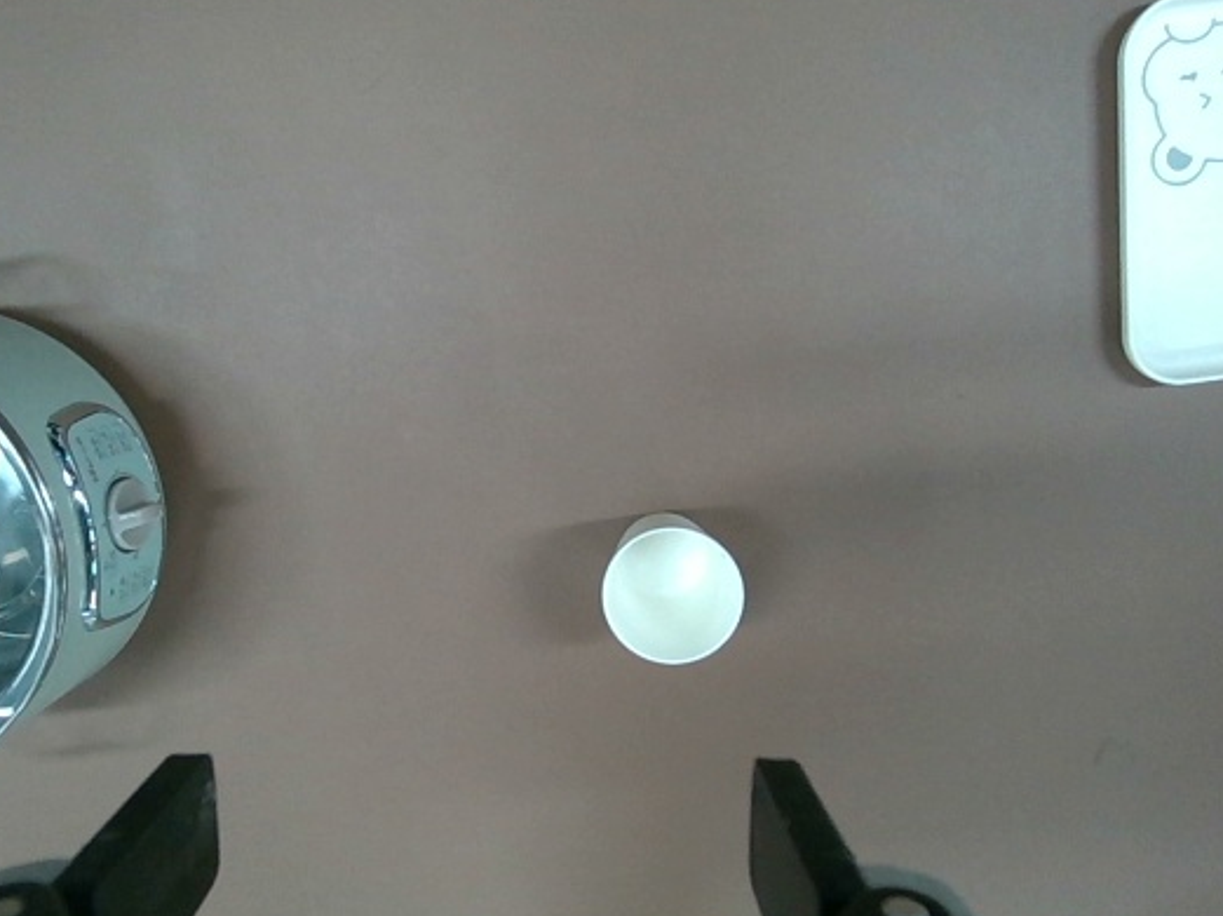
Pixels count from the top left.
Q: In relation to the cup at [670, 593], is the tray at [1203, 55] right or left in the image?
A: right
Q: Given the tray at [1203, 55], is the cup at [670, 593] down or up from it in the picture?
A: down
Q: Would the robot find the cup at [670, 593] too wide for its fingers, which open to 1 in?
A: yes
